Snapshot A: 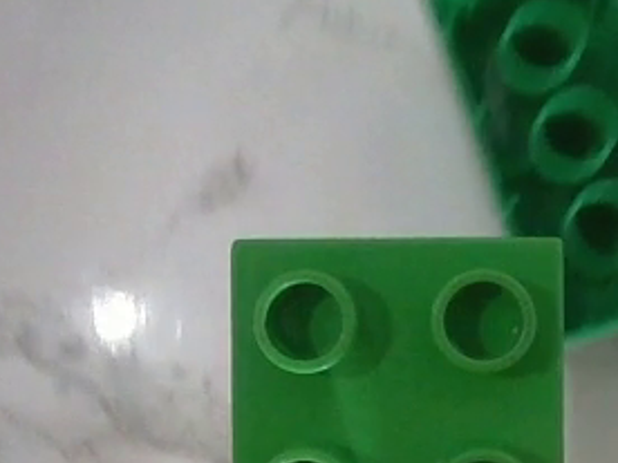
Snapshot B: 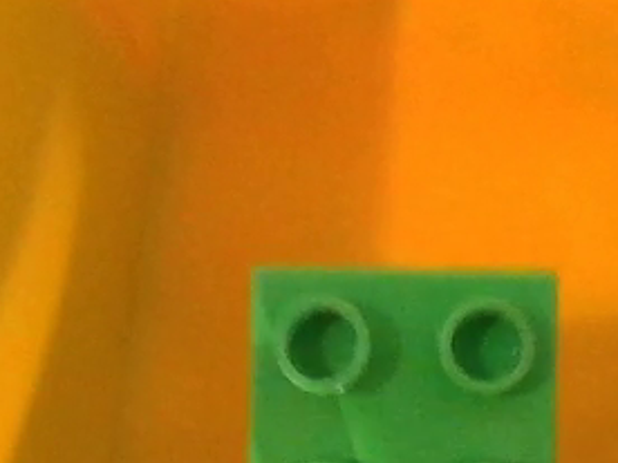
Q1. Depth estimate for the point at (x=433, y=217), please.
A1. approx. 15.5 centimetres

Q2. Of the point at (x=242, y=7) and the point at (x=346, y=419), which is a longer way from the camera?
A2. the point at (x=242, y=7)

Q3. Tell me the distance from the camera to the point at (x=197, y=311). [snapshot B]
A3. approx. 15.6 centimetres

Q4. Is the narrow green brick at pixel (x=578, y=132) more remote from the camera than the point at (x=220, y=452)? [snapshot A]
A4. no

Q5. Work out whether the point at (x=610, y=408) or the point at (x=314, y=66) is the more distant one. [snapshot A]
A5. the point at (x=314, y=66)

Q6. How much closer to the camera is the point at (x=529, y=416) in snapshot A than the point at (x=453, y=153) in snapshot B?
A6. 8.0 centimetres

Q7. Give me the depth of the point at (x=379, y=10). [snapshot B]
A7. approx. 16.8 centimetres

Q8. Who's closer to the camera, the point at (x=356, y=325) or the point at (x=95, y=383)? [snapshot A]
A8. the point at (x=356, y=325)

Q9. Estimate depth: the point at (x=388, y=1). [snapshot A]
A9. approx. 17.5 centimetres

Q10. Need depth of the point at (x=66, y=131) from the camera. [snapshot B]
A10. approx. 13.4 centimetres

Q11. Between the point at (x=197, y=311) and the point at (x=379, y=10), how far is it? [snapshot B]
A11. approx. 6.6 centimetres

